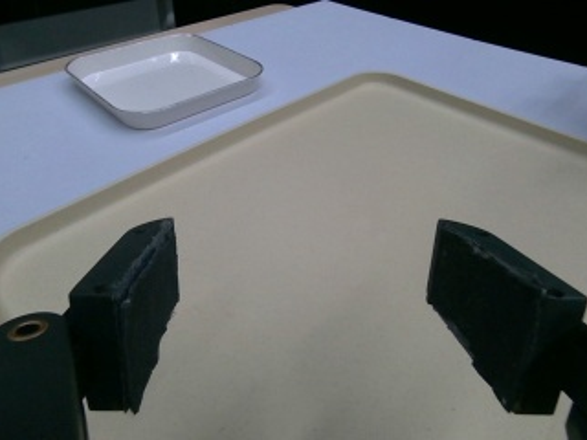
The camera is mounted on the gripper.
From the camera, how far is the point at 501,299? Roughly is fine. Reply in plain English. The distance between the lens and the point at 501,299 is 7 cm.
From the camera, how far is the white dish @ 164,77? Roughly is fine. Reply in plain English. The distance between the lens and the white dish @ 164,77 is 41 cm.
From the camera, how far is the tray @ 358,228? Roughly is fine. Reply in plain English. The distance between the lens and the tray @ 358,228 is 25 cm.
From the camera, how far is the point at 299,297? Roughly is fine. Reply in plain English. The distance between the lens and the point at 299,297 is 21 cm.
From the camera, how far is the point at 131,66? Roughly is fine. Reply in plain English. The distance between the lens and the point at 131,66 is 42 cm.
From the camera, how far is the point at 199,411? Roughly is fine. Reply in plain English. The distance between the lens and the point at 199,411 is 16 cm.
